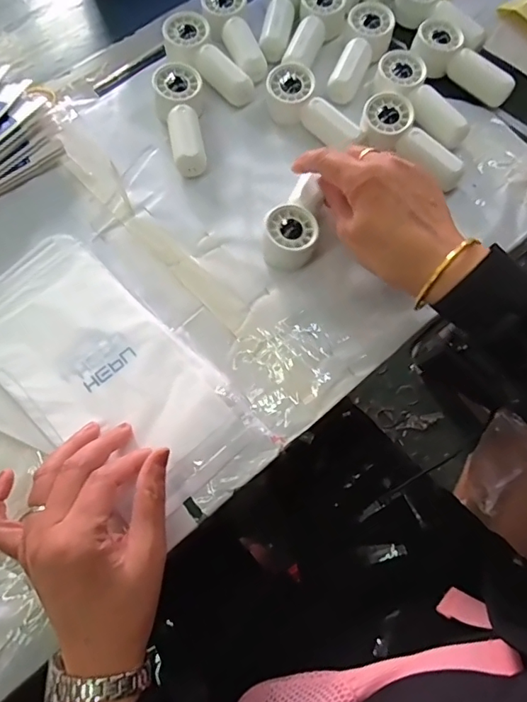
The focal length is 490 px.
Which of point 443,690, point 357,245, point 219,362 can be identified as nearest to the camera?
point 443,690

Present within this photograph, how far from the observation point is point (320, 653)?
1.609 ft

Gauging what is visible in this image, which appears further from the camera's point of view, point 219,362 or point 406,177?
point 219,362

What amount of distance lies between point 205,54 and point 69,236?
225 mm

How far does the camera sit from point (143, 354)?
402 millimetres

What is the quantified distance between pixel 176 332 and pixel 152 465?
0.401 ft

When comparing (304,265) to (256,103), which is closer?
(304,265)

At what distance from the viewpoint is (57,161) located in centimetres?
47.1

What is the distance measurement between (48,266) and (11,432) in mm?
147

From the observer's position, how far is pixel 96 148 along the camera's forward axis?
475 millimetres

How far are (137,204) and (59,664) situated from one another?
1.195ft

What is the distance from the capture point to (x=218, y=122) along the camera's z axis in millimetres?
488

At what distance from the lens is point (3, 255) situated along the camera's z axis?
0.44 m

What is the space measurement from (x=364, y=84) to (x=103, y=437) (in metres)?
0.44

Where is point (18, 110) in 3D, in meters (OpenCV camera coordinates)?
(-0.221, -0.218, 0.445)

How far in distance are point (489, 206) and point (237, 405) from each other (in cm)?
30.2

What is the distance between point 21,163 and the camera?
0.45 m

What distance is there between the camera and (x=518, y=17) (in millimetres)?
533

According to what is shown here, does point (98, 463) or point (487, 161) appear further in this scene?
point (487, 161)

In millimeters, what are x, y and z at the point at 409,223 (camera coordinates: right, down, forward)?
(103, -90, 347)

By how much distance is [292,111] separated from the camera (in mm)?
481

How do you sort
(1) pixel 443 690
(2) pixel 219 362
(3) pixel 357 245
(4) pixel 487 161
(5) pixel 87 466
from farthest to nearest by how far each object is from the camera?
(4) pixel 487 161 → (2) pixel 219 362 → (3) pixel 357 245 → (5) pixel 87 466 → (1) pixel 443 690

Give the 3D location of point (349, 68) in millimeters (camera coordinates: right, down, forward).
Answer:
(84, -275, 478)
